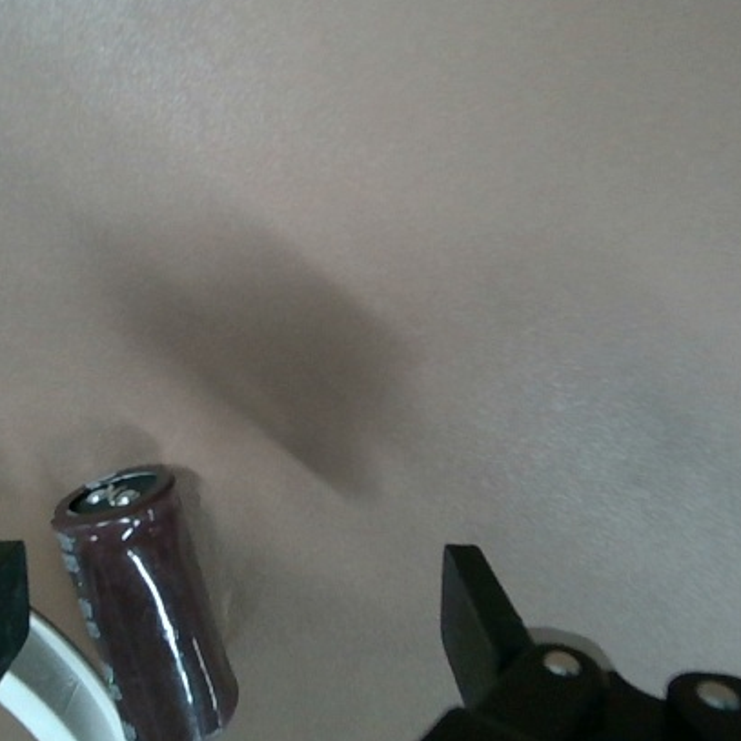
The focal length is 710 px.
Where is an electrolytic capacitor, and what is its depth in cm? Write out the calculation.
Location: (130, 558)
Edges: (88, 629), (205, 593)
Size in pixels = √((205 - 88)² + (629 - 593)²) = 122 px
Physical size ≈ 2.8 cm
Depth = focal length × physical size / size in pixels = 710 × 2.8 / 122 = 16.3 cm
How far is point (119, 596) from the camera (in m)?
0.16
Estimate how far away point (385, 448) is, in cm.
17.9
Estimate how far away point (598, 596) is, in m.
0.18
